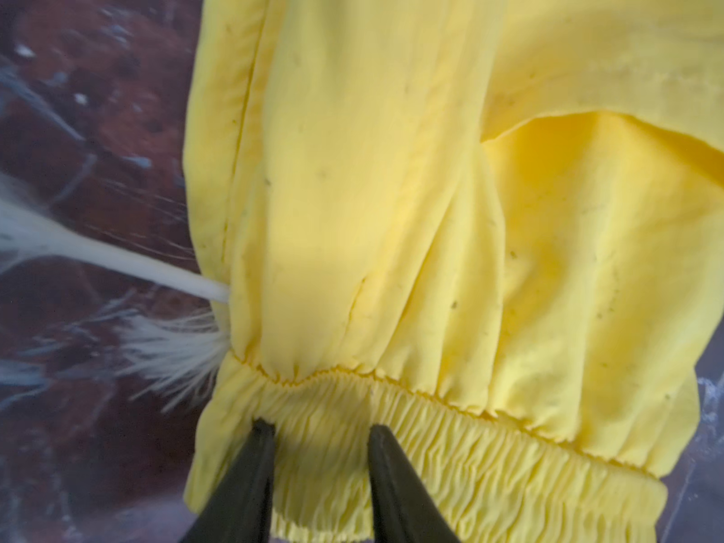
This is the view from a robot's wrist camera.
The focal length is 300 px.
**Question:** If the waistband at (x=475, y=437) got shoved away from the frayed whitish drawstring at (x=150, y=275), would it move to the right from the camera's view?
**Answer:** yes

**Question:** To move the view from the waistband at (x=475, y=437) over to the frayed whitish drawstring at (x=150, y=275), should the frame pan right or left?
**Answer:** left

